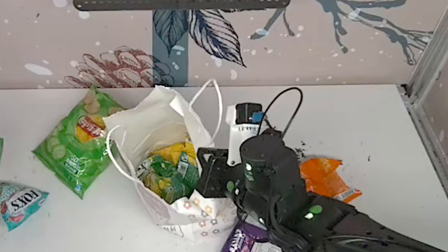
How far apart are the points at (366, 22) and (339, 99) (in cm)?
19.0
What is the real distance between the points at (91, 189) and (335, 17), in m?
0.657
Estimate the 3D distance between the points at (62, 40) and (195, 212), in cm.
57.5
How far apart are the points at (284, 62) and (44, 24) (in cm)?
57.1
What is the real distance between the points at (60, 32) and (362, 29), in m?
0.684
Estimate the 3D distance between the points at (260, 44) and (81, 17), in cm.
41.6
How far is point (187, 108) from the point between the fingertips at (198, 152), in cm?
7.3
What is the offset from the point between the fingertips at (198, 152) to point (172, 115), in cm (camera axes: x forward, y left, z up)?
4.3, 4.0, 6.2
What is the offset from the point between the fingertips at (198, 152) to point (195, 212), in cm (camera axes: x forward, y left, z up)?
-4.1, 0.8, -9.3
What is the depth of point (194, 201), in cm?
80.5
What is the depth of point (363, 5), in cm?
110.1
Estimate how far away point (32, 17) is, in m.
1.116
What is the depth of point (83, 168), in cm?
102.6
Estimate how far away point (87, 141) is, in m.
1.033
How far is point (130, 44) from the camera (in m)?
1.178
